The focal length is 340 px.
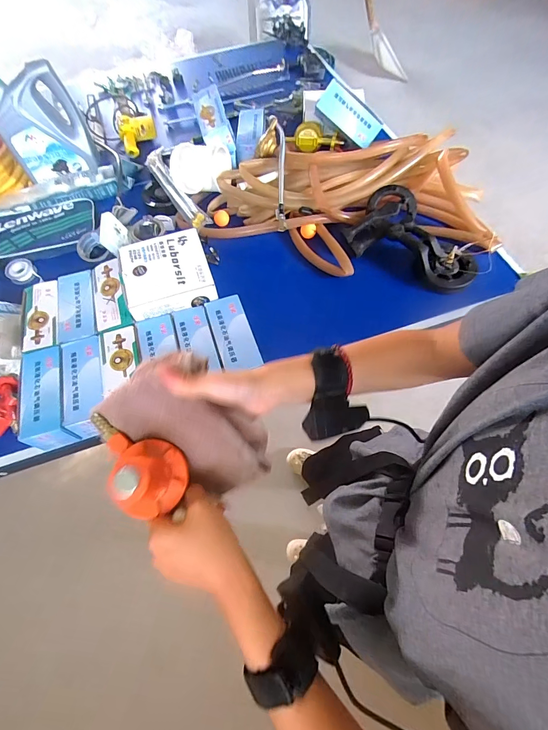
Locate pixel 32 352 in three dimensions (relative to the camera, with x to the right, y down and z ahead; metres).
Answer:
(-0.475, -0.023, 0.647)

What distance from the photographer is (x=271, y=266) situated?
0.824 meters

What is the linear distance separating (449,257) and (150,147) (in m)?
0.990

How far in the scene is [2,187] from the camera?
95.1cm

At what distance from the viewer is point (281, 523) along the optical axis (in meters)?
1.248

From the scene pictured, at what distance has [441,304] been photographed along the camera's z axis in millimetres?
780

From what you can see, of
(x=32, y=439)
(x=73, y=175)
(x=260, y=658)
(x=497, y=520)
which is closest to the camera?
(x=497, y=520)

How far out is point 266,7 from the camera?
2065 millimetres

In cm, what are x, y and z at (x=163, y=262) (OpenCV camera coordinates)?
(-23.5, -21.6, 71.2)

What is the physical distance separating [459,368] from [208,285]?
19.15 inches

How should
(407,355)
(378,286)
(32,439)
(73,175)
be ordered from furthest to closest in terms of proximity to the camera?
(73,175) → (378,286) → (32,439) → (407,355)

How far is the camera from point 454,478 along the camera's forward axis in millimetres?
253

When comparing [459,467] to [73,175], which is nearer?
[459,467]

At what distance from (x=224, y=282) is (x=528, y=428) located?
711 millimetres

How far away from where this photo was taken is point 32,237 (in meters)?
0.849

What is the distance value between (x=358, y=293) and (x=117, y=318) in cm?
54.3

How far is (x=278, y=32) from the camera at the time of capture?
133.5 cm

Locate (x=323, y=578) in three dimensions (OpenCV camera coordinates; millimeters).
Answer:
(63, 274, 427)

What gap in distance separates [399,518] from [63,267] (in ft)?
2.999

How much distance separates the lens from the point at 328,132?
1004mm

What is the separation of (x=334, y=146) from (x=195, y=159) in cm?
41.9

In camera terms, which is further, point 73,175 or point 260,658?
point 73,175

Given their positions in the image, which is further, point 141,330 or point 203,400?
point 141,330
